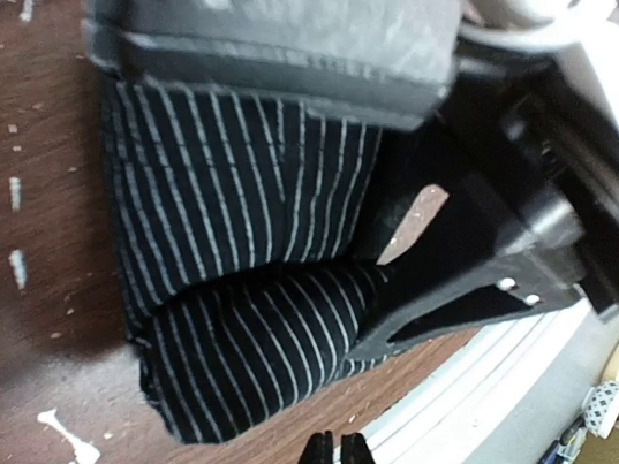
lens-to-surface at (346, 242) distance = 11.9 cm.
lens-to-surface at (99, 420) distance = 11.8 cm.
the surface at (181, 378) depth value = 9.6 cm.
measured distance the surface at (181, 378) to the surface at (99, 420) = 5.8 cm.
camera-nearest of the surface at (534, 83) and the surface at (377, 37) = The surface at (377, 37).
distance from the surface at (377, 37) to the surface at (195, 286) = 8.4 cm.
the surface at (534, 83) distance from the surface at (355, 191) = 5.7 cm.
the surface at (355, 191) distance to camera = 11.0 cm.
